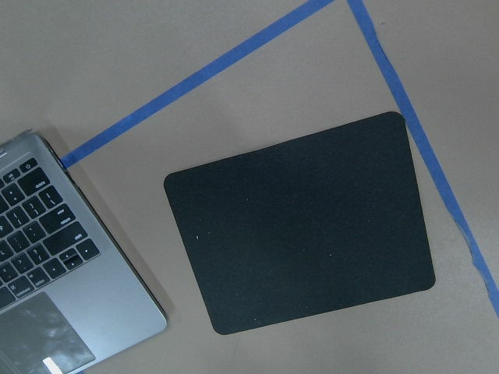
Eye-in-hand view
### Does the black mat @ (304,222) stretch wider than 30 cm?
no

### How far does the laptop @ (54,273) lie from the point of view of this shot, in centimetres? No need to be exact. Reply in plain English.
Seen from the camera, the laptop @ (54,273) lies at a depth of 33 cm.

